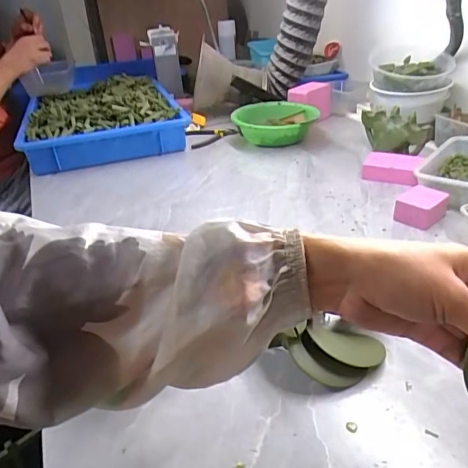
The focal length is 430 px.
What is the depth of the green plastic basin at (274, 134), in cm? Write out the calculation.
Edges: (230, 115), (320, 115)
Real span ~ 21.3 cm
Span in pixels = 320 - 230 = 90 px
Distance = focal length * real span / span in pixels = 430 * 21.3 / 90 = 101.8 cm
